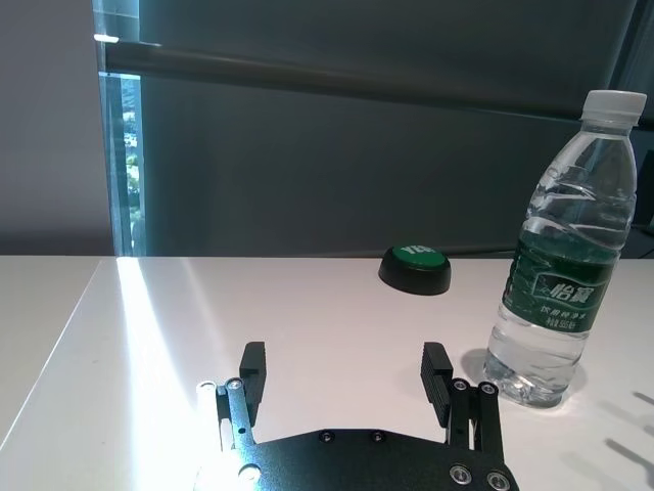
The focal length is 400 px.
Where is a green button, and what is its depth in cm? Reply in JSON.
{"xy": [423, 256], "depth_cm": 48.3}
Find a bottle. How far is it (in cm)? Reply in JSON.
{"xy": [579, 214], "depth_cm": 25.8}
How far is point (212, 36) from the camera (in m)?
0.832
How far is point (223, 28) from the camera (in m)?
0.833
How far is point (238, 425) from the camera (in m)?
0.125
